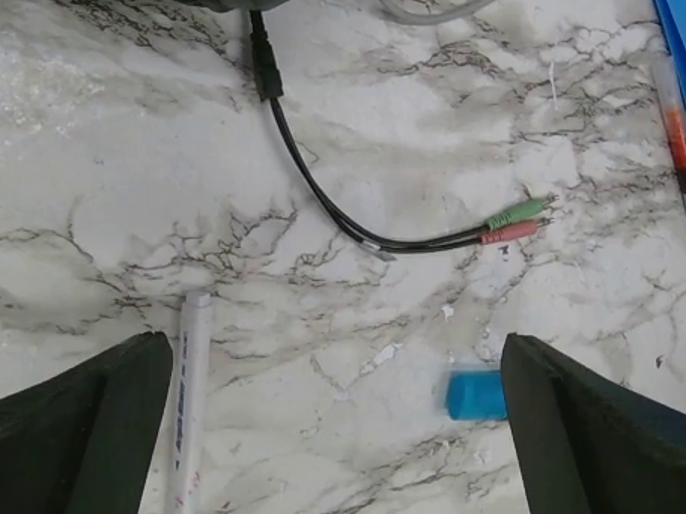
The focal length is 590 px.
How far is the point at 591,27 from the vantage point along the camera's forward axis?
1.050 ft

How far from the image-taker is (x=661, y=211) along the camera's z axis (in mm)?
360

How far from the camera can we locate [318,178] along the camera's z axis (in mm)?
277

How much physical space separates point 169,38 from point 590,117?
22.7 cm

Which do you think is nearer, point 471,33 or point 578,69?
point 471,33

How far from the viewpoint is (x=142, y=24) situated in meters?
0.24

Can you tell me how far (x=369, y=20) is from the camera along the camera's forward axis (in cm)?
27.4

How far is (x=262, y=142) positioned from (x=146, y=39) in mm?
62

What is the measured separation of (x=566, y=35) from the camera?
31.4 centimetres

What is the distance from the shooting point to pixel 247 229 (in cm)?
26.9

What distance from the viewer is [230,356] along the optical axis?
0.28 metres

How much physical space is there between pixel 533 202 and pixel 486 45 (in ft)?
0.28

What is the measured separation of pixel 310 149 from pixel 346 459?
160 millimetres

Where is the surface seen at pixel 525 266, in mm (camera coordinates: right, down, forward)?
(103, 6, 328)

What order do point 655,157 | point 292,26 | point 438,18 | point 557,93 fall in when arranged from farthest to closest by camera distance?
point 655,157
point 557,93
point 438,18
point 292,26

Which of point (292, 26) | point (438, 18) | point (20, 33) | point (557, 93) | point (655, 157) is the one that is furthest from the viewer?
point (655, 157)

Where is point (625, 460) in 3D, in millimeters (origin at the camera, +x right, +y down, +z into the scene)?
(39, 28, 79)

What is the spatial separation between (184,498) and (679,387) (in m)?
0.33

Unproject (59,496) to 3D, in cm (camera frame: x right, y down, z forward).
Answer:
(-4.5, 3.8, 9.4)

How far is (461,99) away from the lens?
0.976ft

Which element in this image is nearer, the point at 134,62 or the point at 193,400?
the point at 134,62

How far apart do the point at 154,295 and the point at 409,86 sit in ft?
0.51
